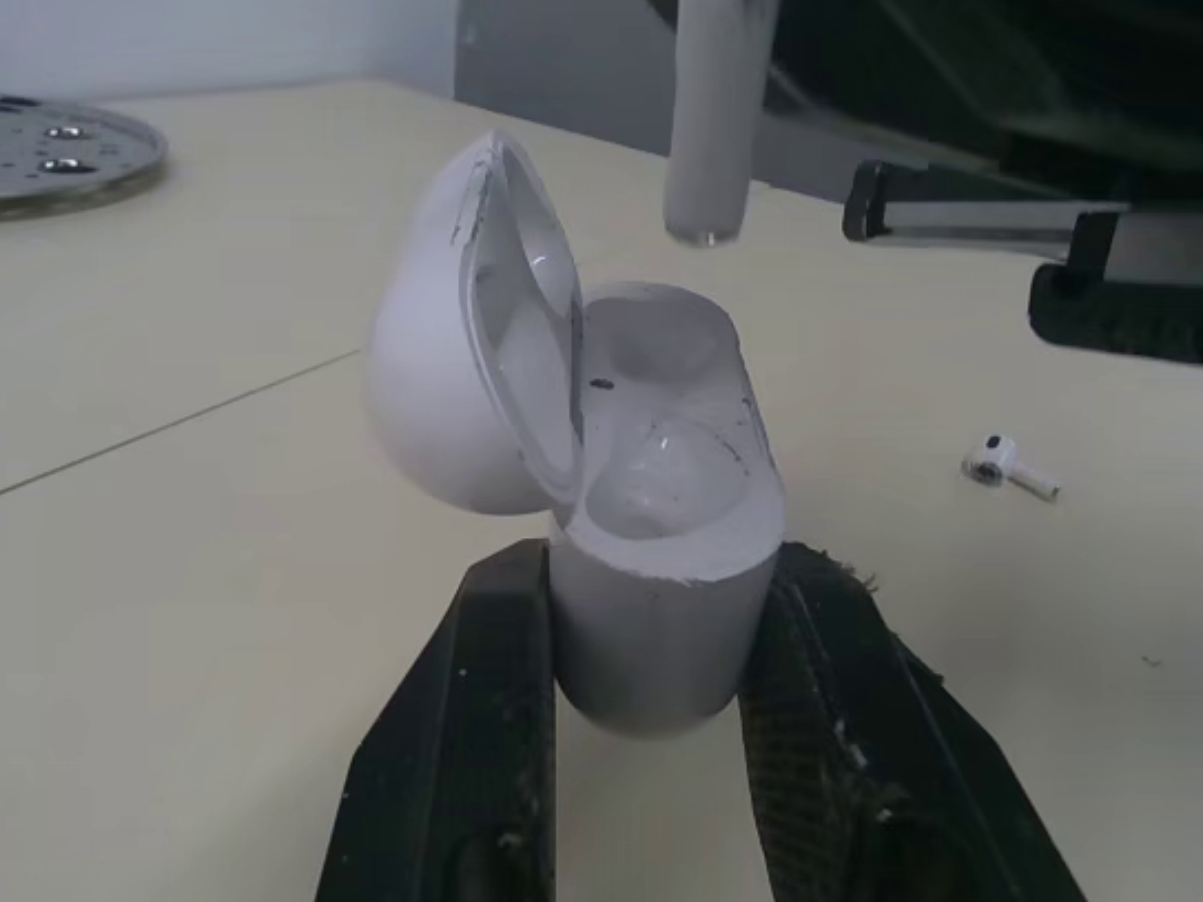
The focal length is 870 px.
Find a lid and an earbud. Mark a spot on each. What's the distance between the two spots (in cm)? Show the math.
Lid: pixel (473, 391), depth ~ 6.2 cm
Earbud: pixel (989, 464), depth ~ 25.9 cm
Gap across the image ~ 13.1 cm
Depth gap = 25.9 - 6.2 = 19.7 cm
Distance = sqrt(gap across the image**2 + depth gap**2) = sqrt(13.1**2 + 19.7**2) = 23.7 cm
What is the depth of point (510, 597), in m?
0.077
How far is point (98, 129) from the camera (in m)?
0.453
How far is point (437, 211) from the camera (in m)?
0.074
